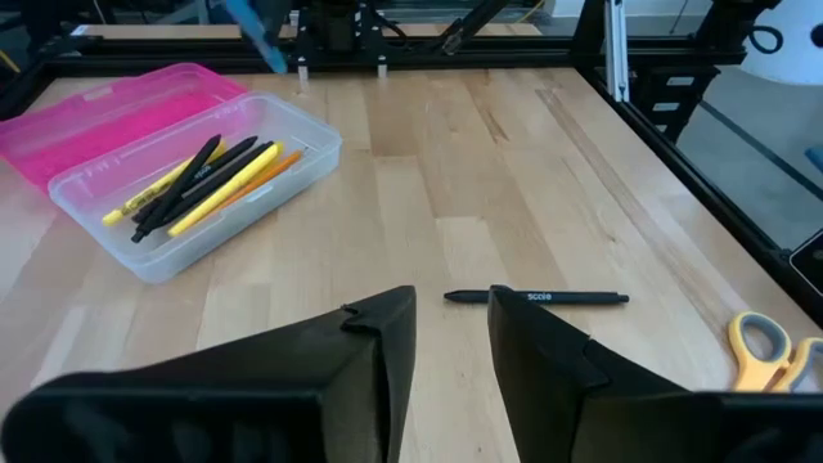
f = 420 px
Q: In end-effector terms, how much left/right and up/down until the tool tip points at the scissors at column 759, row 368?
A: right: 229 mm; down: 130 mm
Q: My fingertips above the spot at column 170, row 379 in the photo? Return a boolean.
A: true
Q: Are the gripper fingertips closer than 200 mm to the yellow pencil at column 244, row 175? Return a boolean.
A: false
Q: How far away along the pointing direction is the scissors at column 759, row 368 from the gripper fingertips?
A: 143 mm
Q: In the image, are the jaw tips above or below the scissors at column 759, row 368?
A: above
